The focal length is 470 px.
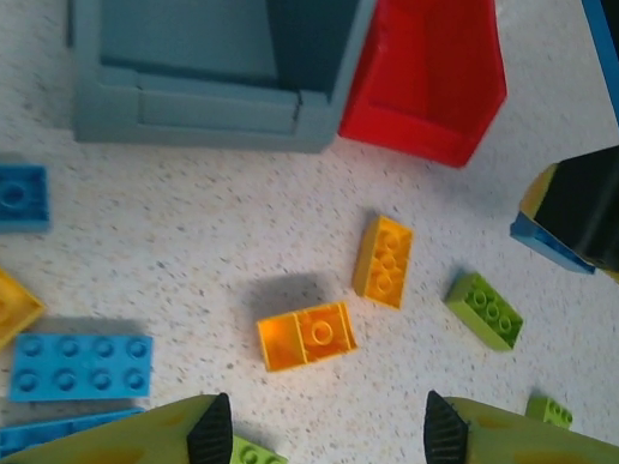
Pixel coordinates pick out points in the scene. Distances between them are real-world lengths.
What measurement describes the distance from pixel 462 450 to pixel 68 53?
315 millimetres

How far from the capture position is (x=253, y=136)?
0.928 ft

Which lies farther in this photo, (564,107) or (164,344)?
(564,107)

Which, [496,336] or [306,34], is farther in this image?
[496,336]

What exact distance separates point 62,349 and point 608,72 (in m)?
0.72

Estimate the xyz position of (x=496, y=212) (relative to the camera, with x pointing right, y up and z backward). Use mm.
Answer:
(176, 18, -435)

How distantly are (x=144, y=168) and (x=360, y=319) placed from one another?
0.18 m

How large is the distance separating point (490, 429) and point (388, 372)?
27.5 centimetres

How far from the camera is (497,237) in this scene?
427mm

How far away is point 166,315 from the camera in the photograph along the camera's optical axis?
27.6 centimetres

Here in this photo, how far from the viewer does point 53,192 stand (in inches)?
10.52

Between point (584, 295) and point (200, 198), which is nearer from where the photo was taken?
point (200, 198)

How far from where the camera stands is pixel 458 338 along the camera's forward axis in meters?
0.37

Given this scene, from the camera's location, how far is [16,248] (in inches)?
9.89

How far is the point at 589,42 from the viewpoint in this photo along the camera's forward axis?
0.61 m

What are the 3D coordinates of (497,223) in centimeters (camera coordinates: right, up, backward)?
(17.6, 0.8, -43.2)

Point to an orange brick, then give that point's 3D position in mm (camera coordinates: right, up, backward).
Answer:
(305, 336), at (-2, -62, -274)

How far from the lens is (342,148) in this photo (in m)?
0.37
